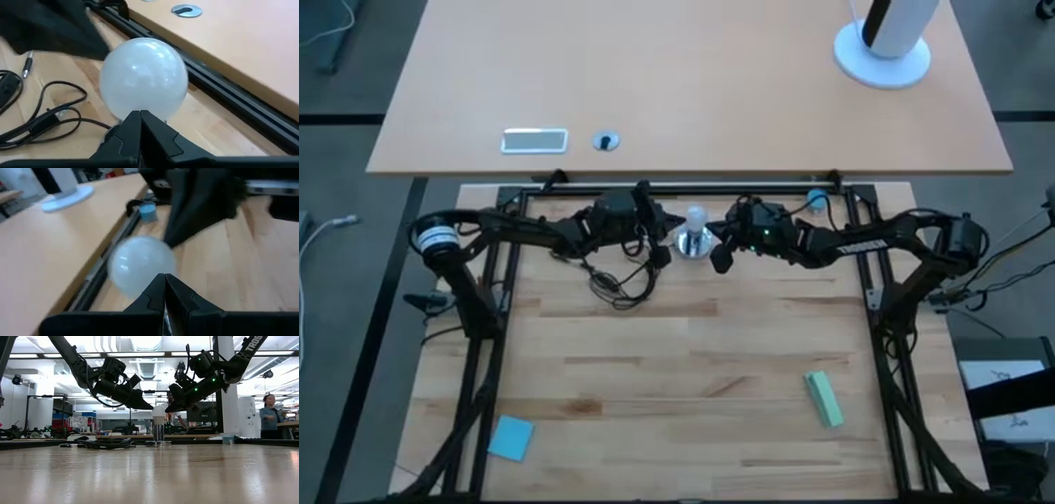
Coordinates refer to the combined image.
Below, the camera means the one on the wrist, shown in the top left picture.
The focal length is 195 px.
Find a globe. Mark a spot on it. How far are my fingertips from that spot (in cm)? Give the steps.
Where the fingertips would meet: pixel (145, 119), depth ≈ 10.9 cm
Globe: pixel (144, 77), depth ≈ 11.9 cm
Ahead = object depth - fingertip depth = 11.9 - 10.9 = 1.0 cm
Right of the fingertips ≈ 0.0 cm
Down from the fingertips ≈ -2.4 cm
Total distance = sqrt(ahead^2 + right^2 + down^2) = sqrt(1.0^2 + 0.0^2 + (-2.4)^2) = 2.6 cm
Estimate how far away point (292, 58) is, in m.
0.33
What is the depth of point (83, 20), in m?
0.13
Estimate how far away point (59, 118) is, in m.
0.27
